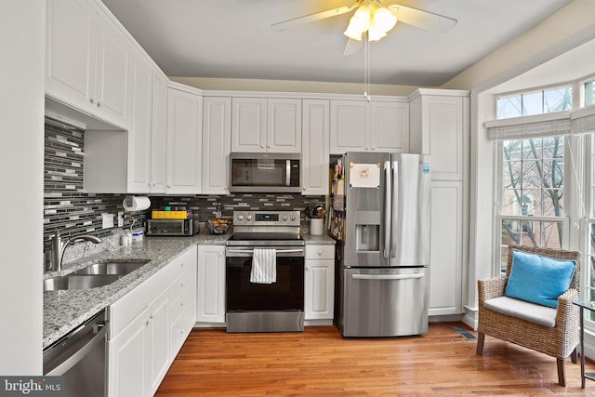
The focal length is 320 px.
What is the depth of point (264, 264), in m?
2.896
